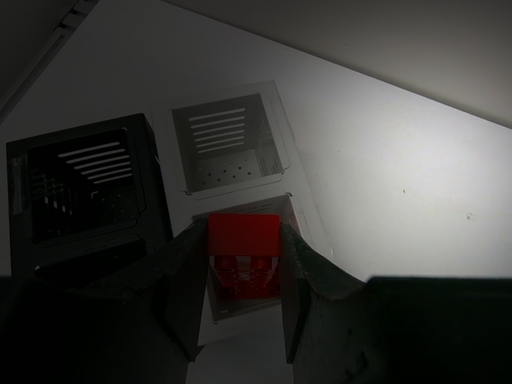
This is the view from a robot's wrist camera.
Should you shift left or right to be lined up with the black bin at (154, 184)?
left
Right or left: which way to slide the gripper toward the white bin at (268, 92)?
right
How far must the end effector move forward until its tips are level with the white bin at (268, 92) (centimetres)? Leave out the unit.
15.3
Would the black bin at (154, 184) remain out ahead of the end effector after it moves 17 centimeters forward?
No
